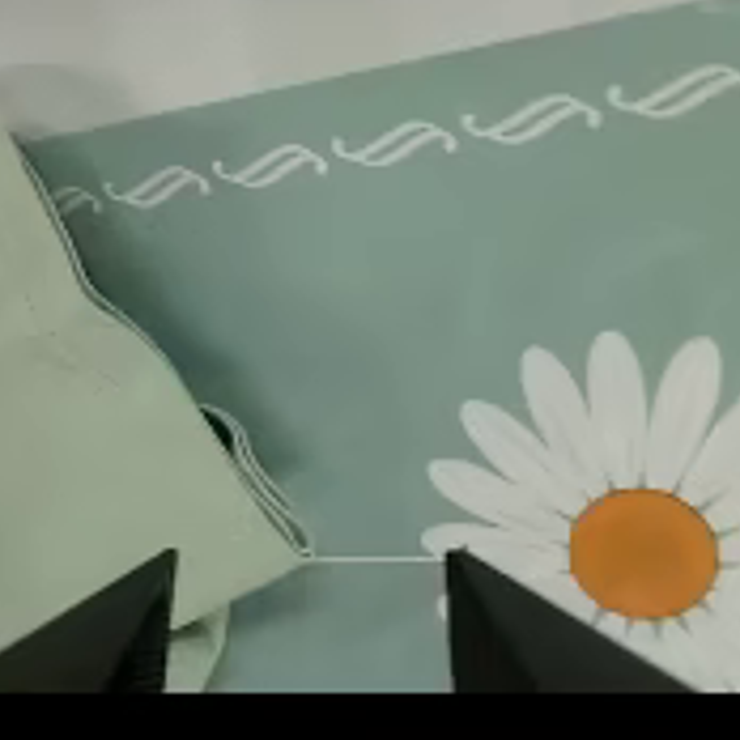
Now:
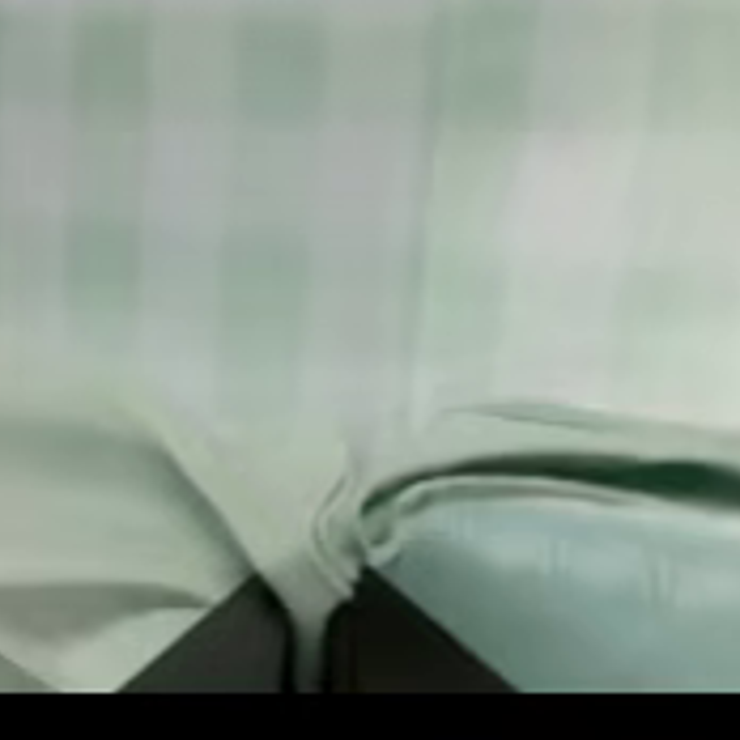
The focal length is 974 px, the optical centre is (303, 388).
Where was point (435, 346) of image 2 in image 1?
out of view
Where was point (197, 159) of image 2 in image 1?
out of view
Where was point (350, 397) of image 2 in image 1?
out of view
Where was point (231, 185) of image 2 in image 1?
out of view
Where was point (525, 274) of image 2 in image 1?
out of view
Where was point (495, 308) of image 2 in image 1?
out of view
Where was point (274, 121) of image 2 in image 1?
out of view
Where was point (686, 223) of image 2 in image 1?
out of view
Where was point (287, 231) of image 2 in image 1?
out of view
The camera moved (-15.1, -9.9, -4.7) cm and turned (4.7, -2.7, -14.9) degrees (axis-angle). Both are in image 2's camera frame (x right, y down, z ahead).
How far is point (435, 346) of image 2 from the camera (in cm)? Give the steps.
Match in image 1: out of view, so can't triangulate
Estimated depth ~ 36.6 cm
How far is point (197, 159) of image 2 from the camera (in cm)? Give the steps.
Match in image 1: out of view, so can't triangulate
Estimated depth ~ 39.9 cm
